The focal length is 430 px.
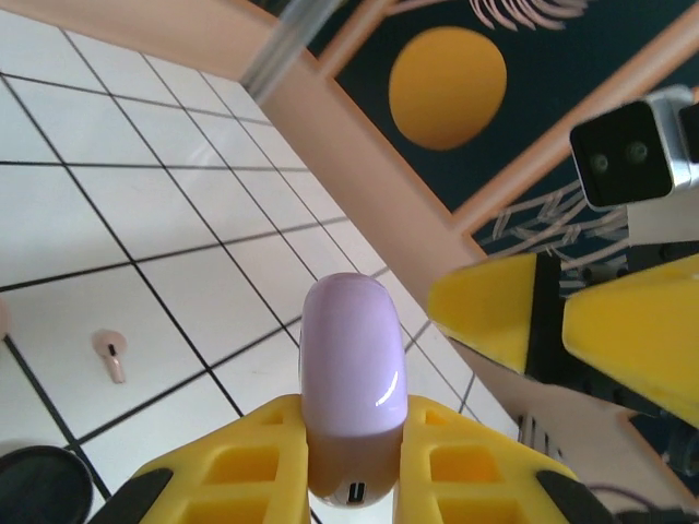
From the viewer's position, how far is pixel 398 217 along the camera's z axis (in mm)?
721

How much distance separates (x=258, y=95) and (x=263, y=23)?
0.398 ft

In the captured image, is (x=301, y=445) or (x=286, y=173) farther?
(x=286, y=173)

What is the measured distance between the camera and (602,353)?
0.11 meters

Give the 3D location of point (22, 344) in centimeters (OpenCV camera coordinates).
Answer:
(-17.9, 4.4, 23.6)

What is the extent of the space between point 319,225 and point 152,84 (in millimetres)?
265

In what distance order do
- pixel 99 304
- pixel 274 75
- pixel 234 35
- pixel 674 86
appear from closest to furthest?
1. pixel 99 304
2. pixel 674 86
3. pixel 234 35
4. pixel 274 75

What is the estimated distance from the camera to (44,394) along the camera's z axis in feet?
0.75

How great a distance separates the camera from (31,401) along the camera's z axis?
0.22 meters

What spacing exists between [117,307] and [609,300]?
289mm

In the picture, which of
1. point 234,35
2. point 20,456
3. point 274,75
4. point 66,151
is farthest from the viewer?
point 274,75

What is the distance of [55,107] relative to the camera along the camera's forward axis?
1.220ft

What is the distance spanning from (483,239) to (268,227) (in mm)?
351

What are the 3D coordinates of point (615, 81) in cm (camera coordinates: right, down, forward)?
(35.4, -24.2, 56.5)

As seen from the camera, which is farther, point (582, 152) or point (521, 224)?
point (521, 224)

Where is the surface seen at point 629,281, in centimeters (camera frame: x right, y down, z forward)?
(7.4, 0.4, 11.2)

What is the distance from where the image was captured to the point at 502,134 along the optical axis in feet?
2.08

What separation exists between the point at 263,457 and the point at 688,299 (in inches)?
4.02

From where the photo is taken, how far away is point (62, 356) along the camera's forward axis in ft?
0.81

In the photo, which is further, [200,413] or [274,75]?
[274,75]

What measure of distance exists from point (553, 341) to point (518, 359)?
21 mm

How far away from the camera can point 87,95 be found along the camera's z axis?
415 millimetres

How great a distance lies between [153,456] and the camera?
246 millimetres
